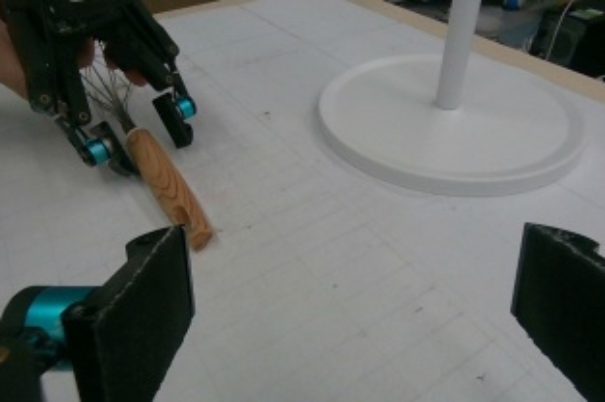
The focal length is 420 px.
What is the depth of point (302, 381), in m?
0.18
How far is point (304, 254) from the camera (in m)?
0.24
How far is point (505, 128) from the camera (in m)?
0.31
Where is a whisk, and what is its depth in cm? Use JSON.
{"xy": [109, 89], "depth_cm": 39.9}
